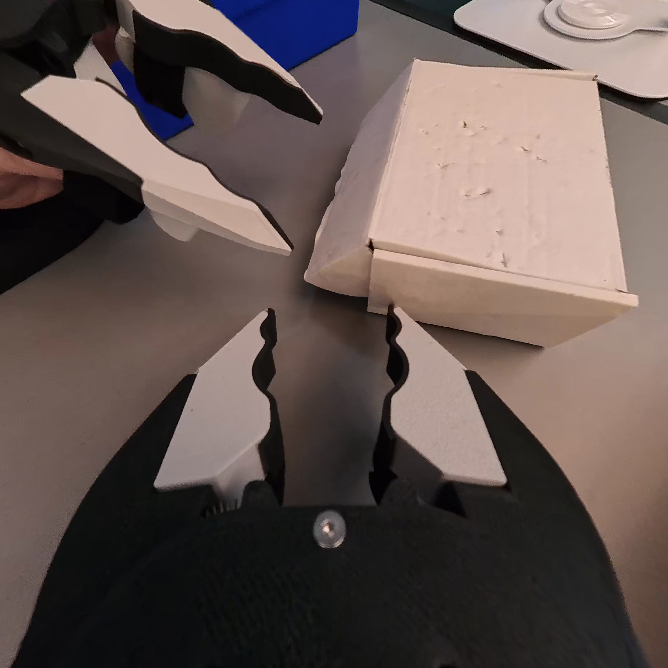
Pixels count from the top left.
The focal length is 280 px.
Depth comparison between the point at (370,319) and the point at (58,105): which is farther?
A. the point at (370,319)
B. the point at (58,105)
A
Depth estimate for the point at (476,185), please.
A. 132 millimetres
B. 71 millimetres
A
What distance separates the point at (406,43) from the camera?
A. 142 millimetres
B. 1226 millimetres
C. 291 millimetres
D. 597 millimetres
C
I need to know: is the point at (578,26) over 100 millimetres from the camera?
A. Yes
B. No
A
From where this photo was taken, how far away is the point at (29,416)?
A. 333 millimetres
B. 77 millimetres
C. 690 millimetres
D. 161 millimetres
D
